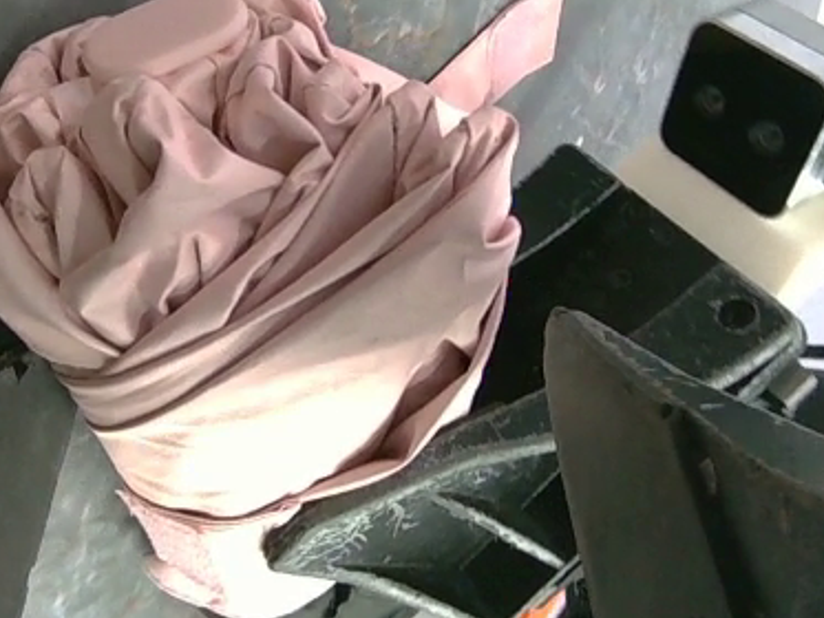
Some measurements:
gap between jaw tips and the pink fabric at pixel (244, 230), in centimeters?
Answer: 4.9cm in a straight line.
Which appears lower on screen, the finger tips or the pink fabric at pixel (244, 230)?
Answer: In the image, the finger tips appear lower than the pink fabric at pixel (244, 230).
